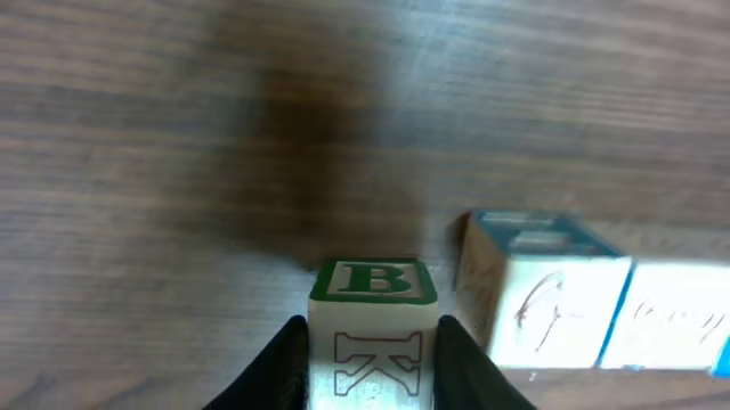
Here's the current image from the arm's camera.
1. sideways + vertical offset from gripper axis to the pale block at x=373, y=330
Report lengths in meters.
Roughly 0.002 meters to the right and 0.011 meters up.
